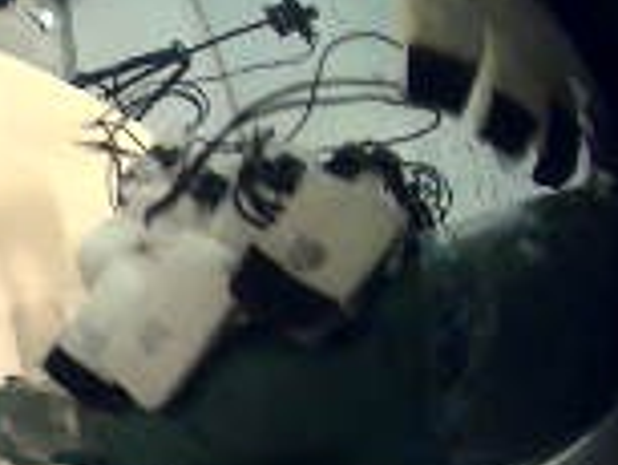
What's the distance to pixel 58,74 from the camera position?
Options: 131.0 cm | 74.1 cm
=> 131.0 cm
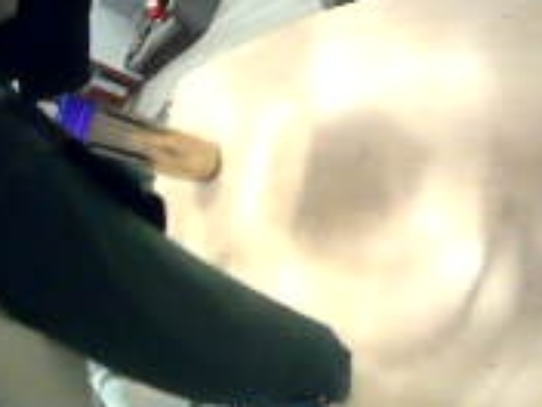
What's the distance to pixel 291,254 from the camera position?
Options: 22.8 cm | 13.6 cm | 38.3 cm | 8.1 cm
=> 38.3 cm
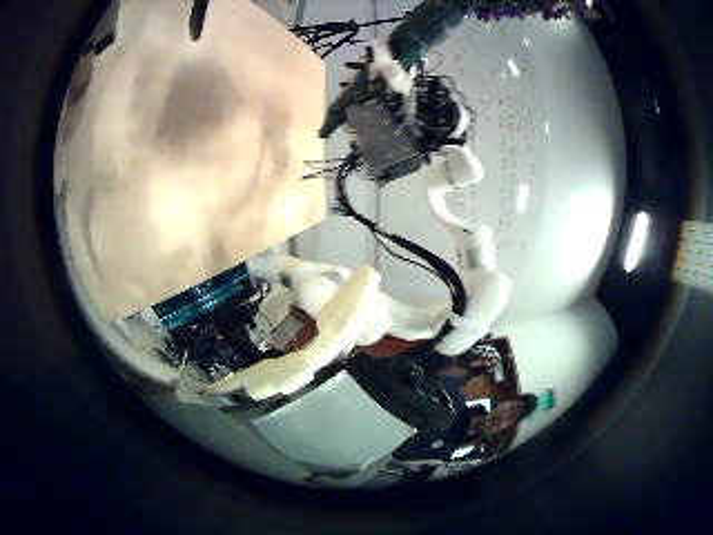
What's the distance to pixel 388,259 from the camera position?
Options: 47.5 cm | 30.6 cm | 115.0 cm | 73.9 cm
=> 115.0 cm
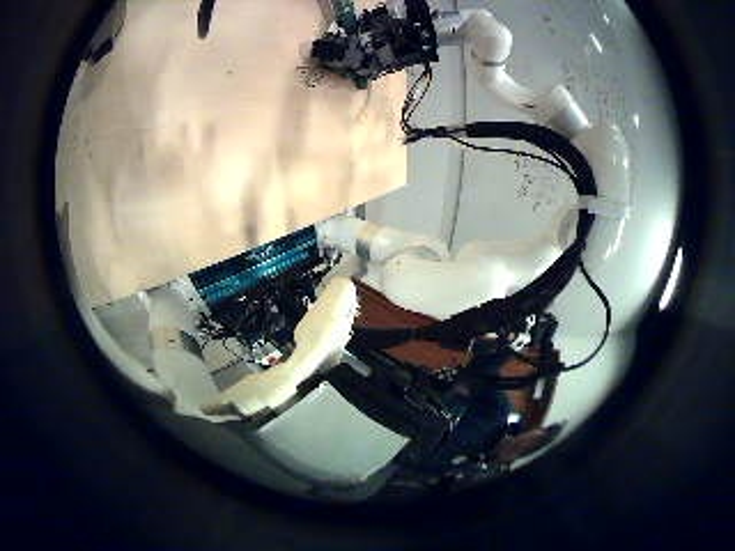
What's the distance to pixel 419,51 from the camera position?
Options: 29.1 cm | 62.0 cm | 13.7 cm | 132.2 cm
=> 29.1 cm
